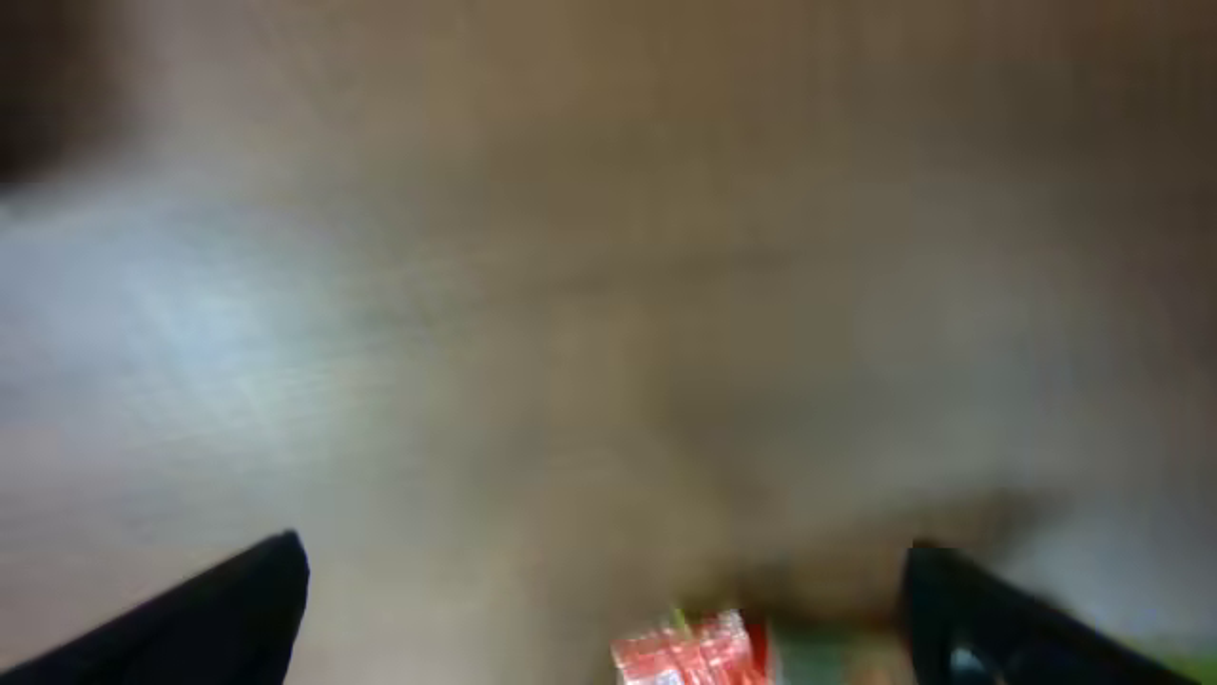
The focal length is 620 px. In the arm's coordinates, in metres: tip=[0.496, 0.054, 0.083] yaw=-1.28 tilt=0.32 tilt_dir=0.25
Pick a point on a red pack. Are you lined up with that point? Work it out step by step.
Red pack: pixel (689, 653)
Spot straight below the gripper: (599, 421)
Offset right in the image ≈ 0.029 m
Offset up in the image ≈ -0.074 m
Image right, in the arm's axes = (cos(yaw), sin(yaw)) = (cos(-1.28), sin(-1.28)) = (0.287, -0.958)
Image up, in the arm's axes = (-sin(yaw), cos(yaw)) = (0.958, 0.287)
Move = offset right × image right + offset up × image up = 0.029 × (0.287, -0.958) + (-0.074) × (0.958, 0.287) = (-0.063, -0.049) m
Target = tip + move = (0.496, 0.054) + (-0.063, -0.049) = (0.433, 0.005) m
Distance to move = √((-0.063)² + (-0.049)²) = 0.080 m
Lined up (within 0.02 m)? 0.080 ≥ 0.02, so no
